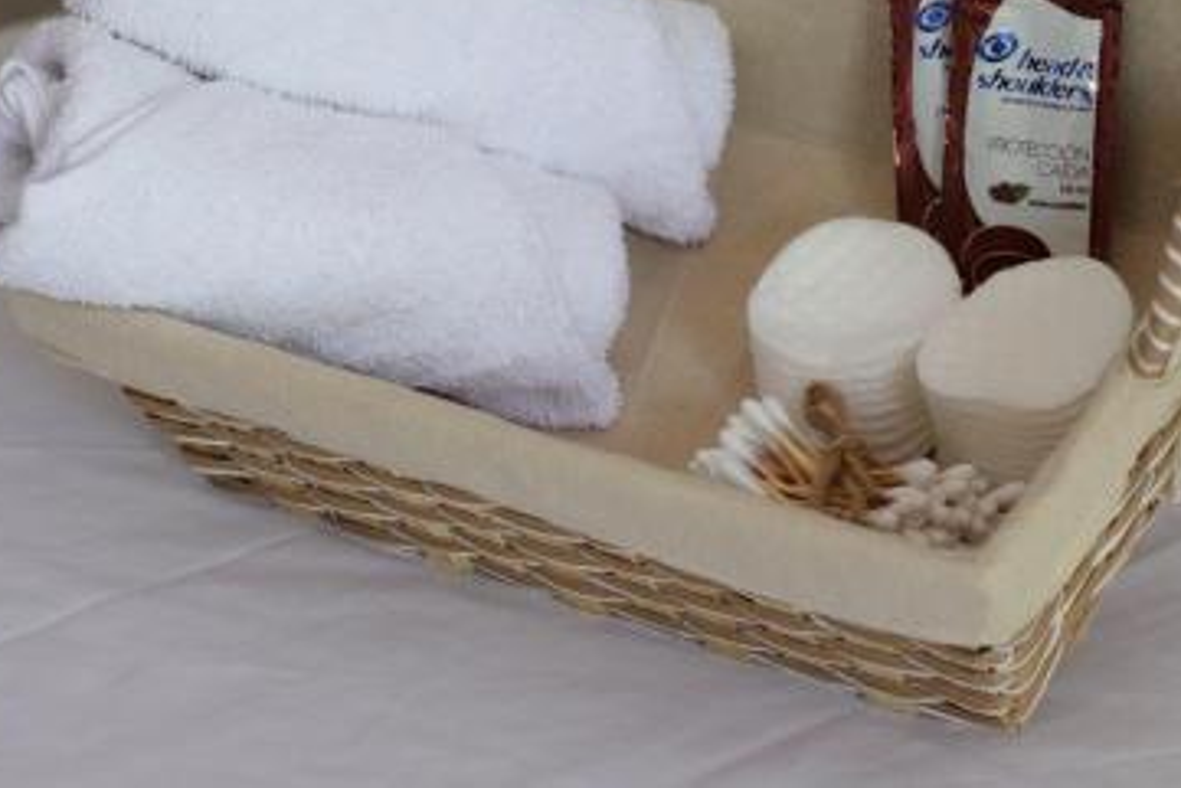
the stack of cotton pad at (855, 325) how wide Roughly 6.3 cm.
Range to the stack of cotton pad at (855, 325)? Depth: 108.6 cm.
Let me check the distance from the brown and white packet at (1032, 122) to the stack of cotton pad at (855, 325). I'd say 10.0 cm.
